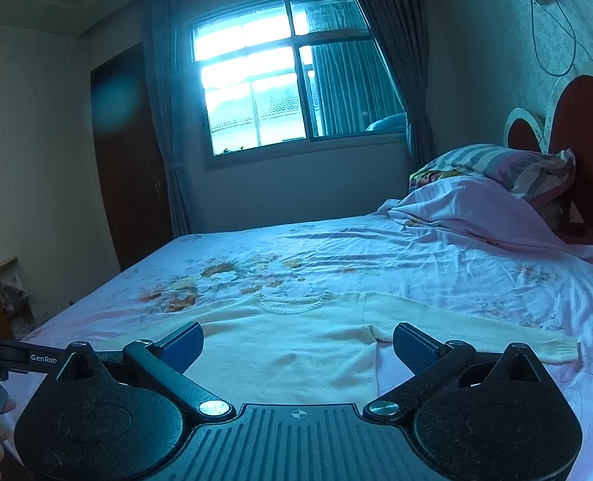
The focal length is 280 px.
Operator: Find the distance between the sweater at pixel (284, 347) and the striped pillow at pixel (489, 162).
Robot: 0.95 m
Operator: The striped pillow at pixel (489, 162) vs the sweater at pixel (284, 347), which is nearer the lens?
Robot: the sweater
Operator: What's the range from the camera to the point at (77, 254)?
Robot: 2.16 m
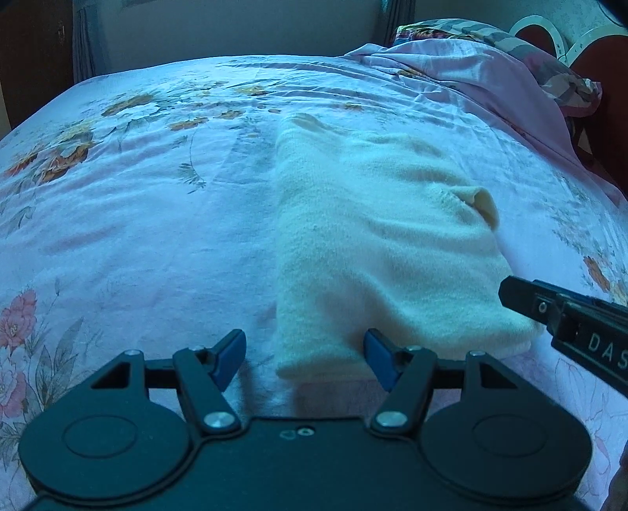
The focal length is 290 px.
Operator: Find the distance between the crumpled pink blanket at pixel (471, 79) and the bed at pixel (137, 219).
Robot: 0.78 m
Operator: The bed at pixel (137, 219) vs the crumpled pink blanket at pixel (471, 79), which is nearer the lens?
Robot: the bed
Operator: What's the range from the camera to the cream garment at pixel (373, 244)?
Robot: 0.18 m
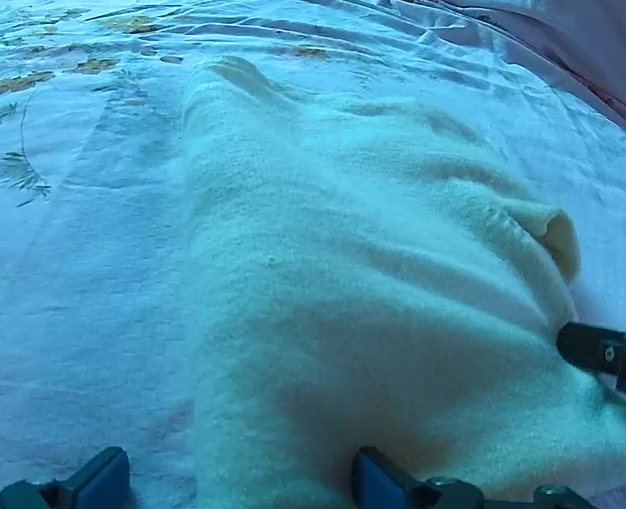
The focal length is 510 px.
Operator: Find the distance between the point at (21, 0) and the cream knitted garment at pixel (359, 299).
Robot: 0.77 m
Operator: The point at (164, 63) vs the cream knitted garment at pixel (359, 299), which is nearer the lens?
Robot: the cream knitted garment at pixel (359, 299)
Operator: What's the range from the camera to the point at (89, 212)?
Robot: 0.23 m
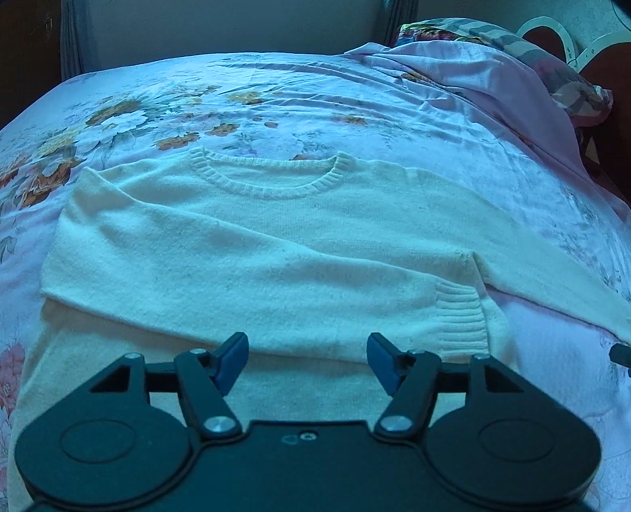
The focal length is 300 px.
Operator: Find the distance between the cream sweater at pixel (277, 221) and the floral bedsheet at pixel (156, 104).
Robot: 0.41 m
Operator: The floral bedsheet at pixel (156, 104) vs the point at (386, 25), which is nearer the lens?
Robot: the floral bedsheet at pixel (156, 104)
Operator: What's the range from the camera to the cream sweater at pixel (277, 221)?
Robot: 0.26 m
